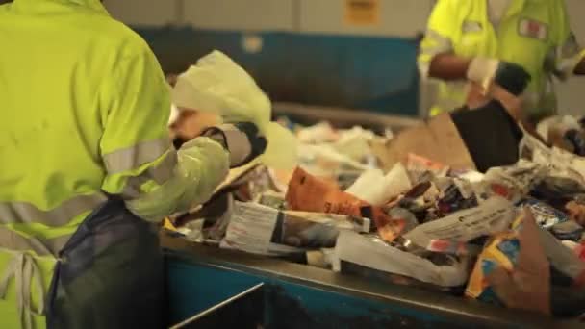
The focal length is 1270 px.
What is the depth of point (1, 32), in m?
2.86
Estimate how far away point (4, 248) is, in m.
2.90
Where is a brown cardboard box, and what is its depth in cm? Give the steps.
Location: (427, 144)
Endpoints: (372, 148), (464, 142)
Span in pixels = sqrt((464 - 372)^2 + (148 - 142)^2) = 92 px
Physical span: about 27.5 cm
Depth = focal length * physical span / span in pixels = 1270 * 27.5 / 92 = 379.6 cm
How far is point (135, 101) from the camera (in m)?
2.78
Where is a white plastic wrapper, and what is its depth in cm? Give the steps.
Location: (395, 261)
Endpoints: (336, 246), (467, 279)
Span in pixels = sqrt((467 - 336)^2 + (279 - 246)^2) = 135 px
Physical span: about 31.7 cm
Depth = focal length * physical span / span in pixels = 1270 * 31.7 / 135 = 298.2 cm
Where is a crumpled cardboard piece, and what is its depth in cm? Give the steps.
Location: (337, 203)
Endpoints: (289, 184), (403, 228)
Span in pixels = sqrt((403 - 289)^2 + (228 - 184)^2) = 122 px
Physical span: about 32.0 cm
Depth = focal length * physical span / span in pixels = 1270 * 32.0 / 122 = 333.1 cm
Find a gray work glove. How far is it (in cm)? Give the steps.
Location: (498, 74)
Endpoints: (468, 67), (528, 82)
Span in pixels = sqrt((528 - 468)^2 + (82 - 67)^2) = 62 px
Physical span: about 20.5 cm
Depth = focal length * physical span / span in pixels = 1270 * 20.5 / 62 = 419.9 cm
